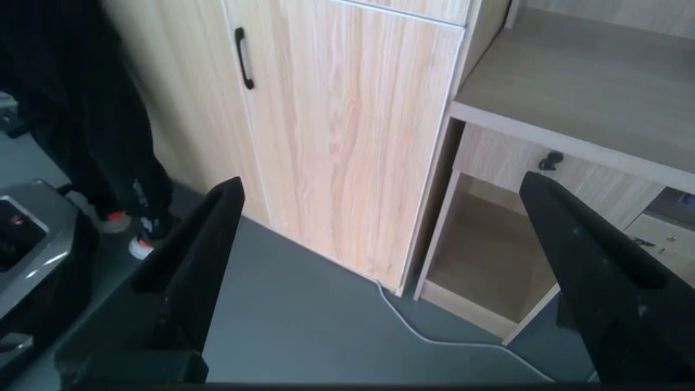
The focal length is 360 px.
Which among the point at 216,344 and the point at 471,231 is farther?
the point at 471,231

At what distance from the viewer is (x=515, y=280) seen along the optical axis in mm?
1002

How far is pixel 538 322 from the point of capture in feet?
3.469

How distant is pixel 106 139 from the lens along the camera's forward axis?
34.84 inches

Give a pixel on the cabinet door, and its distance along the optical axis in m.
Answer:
(349, 120), 0.691 m

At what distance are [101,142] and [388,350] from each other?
93.1 centimetres

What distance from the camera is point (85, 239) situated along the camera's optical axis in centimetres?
105.1

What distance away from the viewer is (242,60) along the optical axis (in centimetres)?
69.2

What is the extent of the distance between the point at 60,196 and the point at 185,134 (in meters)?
0.425

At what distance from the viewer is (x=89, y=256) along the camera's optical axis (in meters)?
1.069

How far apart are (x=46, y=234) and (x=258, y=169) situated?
638 millimetres

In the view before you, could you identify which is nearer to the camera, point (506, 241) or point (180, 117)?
point (180, 117)

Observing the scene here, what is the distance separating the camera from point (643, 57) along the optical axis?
664 mm

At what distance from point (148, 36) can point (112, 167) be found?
1.138ft

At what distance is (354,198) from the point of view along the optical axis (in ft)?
2.774

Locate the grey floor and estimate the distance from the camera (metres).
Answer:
(326, 315), 1.061 metres

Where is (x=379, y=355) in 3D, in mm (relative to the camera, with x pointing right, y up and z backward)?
(93, -416, -996)

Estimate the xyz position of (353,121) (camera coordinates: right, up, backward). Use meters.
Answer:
(0.014, 0.164, -0.689)
